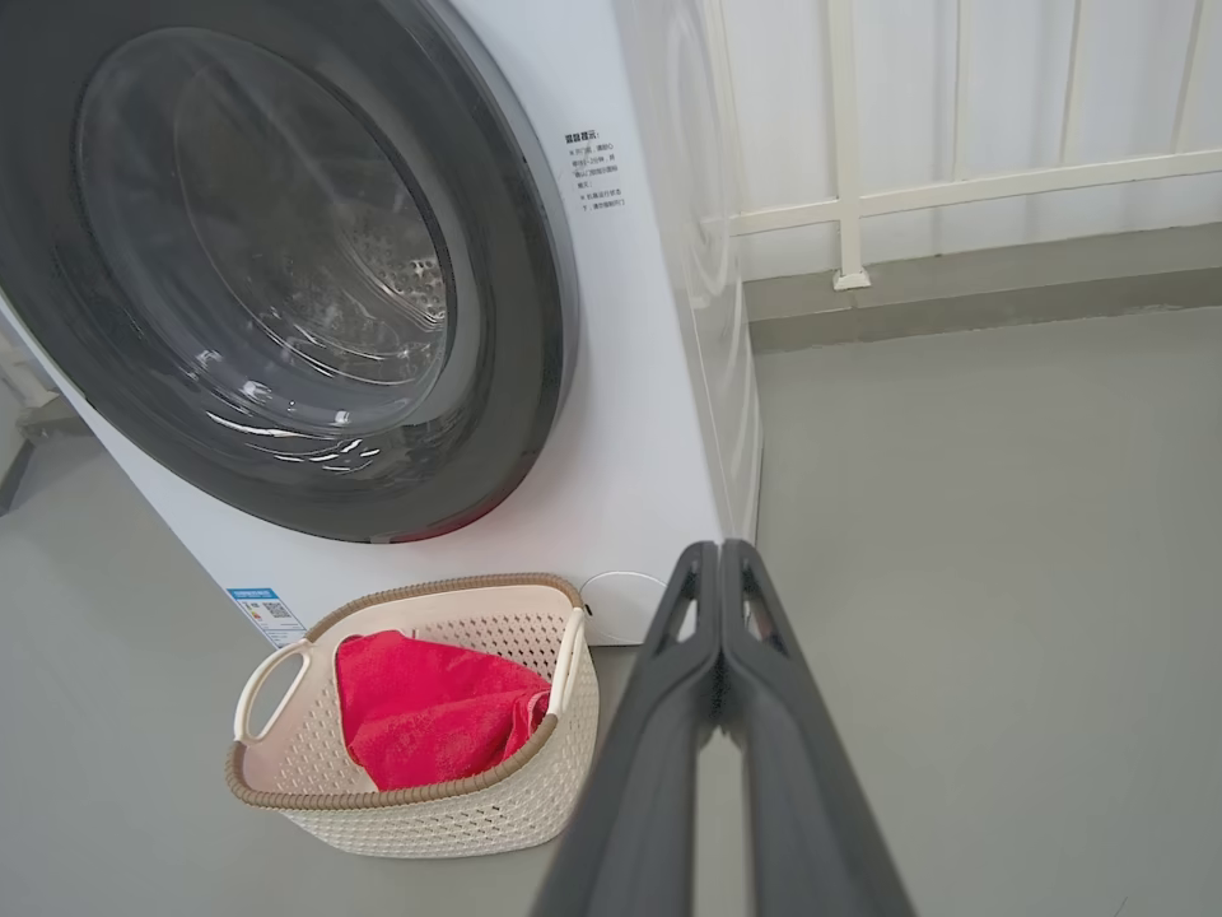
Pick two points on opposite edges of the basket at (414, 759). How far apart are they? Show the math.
True span ≈ 25.5 cm
Endpoints: (397, 589), (424, 857)
Apparent span = √((424 − 397)² + (857 − 589)²) = 269 px
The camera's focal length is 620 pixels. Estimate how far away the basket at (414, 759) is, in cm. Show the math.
Depth = focal length × true span / apparent span = 620 × 25.5 / 269 = 58.8 cm
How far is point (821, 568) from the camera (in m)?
0.760
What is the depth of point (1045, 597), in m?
0.651
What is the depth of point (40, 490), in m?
1.540
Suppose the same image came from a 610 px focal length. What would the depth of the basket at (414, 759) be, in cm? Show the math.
Depth = focal length × true span / apparent span = 610 × 25.5 / 269 = 57.8 cm
